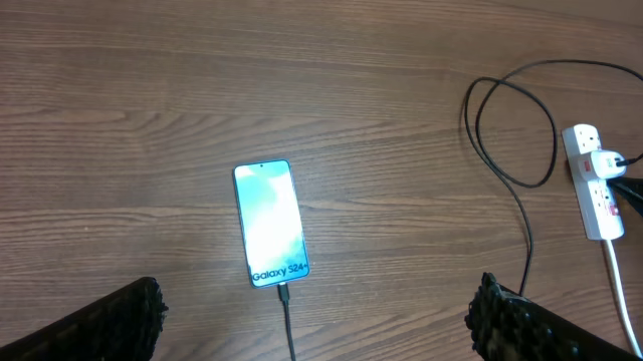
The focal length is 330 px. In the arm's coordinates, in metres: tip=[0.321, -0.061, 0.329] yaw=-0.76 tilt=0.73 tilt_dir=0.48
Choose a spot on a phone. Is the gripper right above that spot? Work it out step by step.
Phone: at (264, 185)
Where the gripper would land: (245, 265)
Offset right in the picture ~ 0.018 m
Offset up in the picture ~ 0.103 m
Picture right, in the arm's axes = (cos(yaw), sin(yaw)) = (cos(-0.76), sin(-0.76)) = (0.725, -0.689)
Picture up, in the arm's axes = (-sin(yaw), cos(yaw)) = (0.689, 0.725)
Move = offset right * picture right + offset up * picture up = 0.018 * (0.725, -0.689) + 0.103 * (0.689, 0.725) = (0.084, 0.062) m
Target = tip + move = (0.321, -0.061) + (0.084, 0.062) = (0.405, 0.001) m
Distance to move = sqrt(0.084**2 + 0.062**2) = 0.104 m
Lined up (within 0.02 m)? 0.104 >= 0.02, so no
